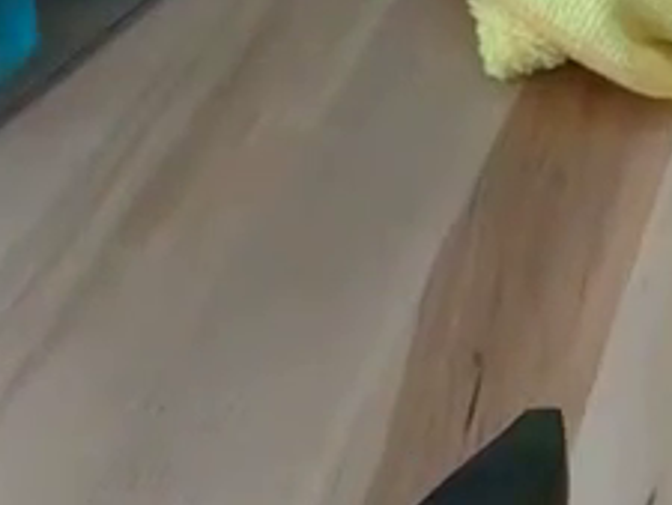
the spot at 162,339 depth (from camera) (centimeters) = 21.8
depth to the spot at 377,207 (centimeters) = 23.6
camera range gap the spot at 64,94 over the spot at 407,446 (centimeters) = 6.3
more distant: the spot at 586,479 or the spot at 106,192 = spot at 106,192
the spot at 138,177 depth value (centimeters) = 24.4
